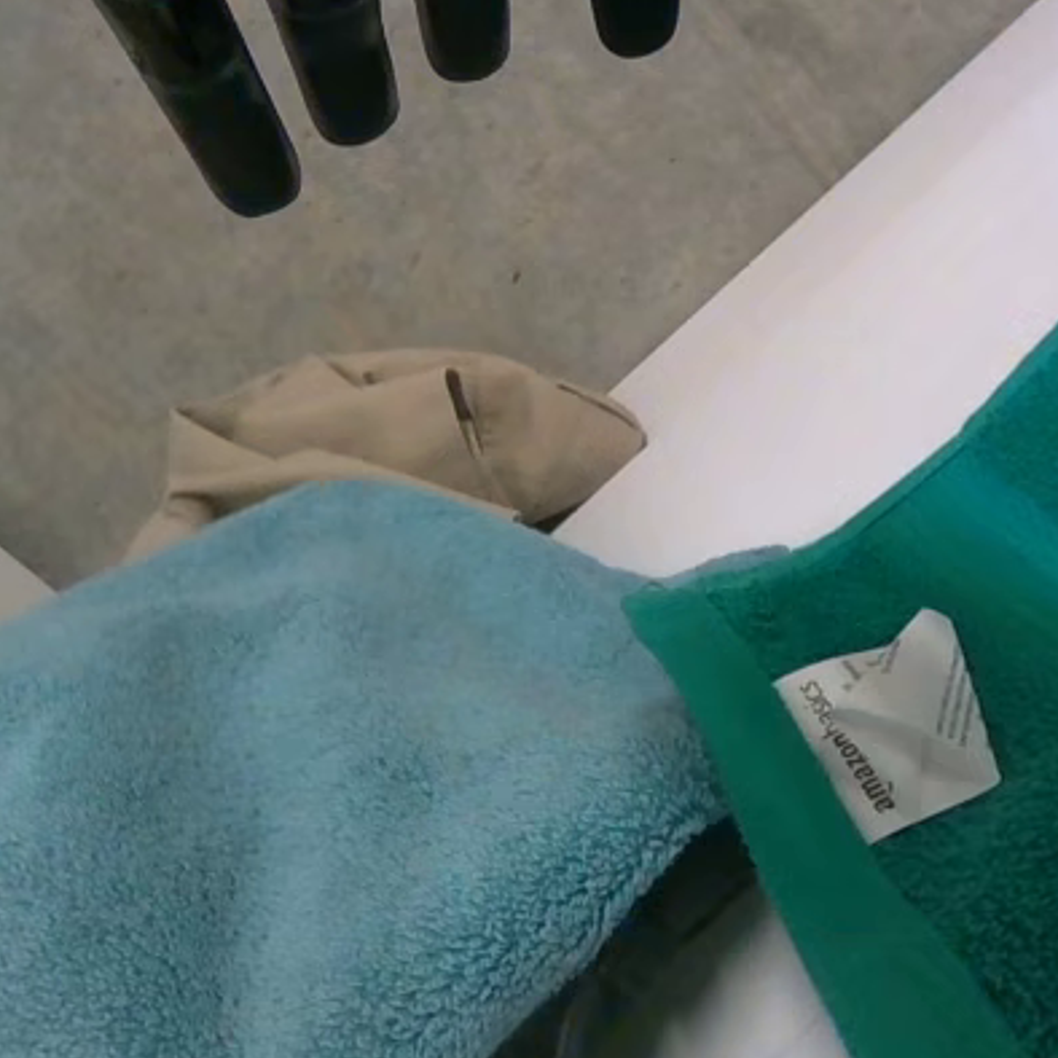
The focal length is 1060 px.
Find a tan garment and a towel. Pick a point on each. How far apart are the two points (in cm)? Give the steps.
Tan garment: at (283, 439), depth ≈ 49.4 cm
Towel: at (307, 793), depth ≈ 22.4 cm
Gap across the image ≈ 12.9 cm
Depth gap = 49.4 - 22.4 = 27.0 cm
Straight-line distance = √(gap across the image² + depth gap²) = √(12.9² + 27.0²) = 29.9 cm
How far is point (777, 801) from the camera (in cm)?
20.5
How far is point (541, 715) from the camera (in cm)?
24.1
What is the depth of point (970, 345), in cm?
38.1
